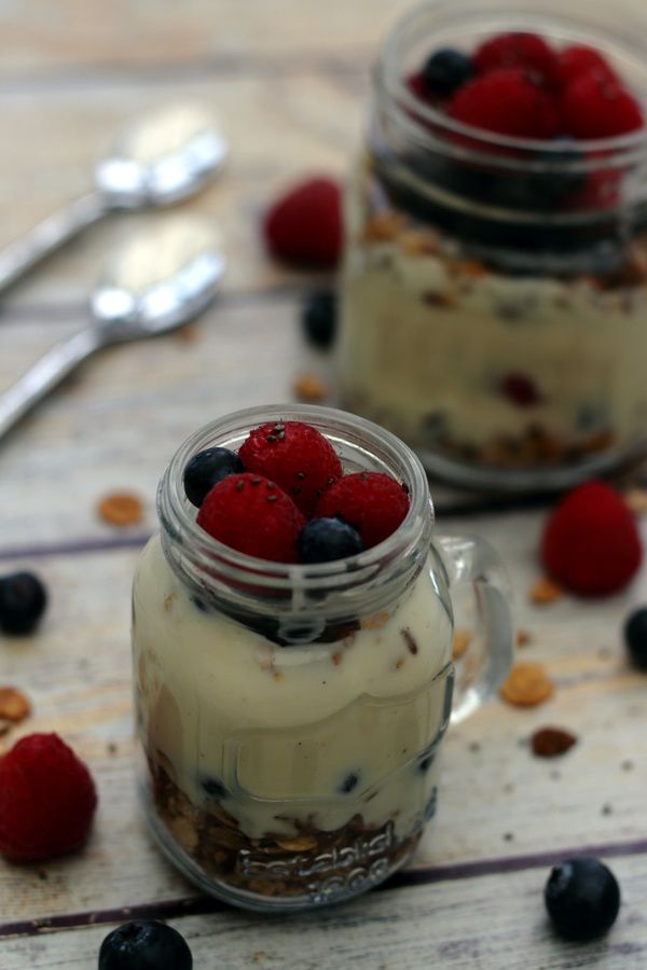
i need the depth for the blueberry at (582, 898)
38.8 cm
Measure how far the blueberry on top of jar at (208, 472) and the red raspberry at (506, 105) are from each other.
13.2 cm
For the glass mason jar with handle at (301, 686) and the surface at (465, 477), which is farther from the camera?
the surface at (465, 477)
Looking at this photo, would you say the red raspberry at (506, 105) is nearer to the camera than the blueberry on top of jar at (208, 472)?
no
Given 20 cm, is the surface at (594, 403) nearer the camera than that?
no
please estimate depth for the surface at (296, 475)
36.8 cm
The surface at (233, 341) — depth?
53.9 cm
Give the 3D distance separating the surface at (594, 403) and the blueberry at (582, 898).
13.3 cm
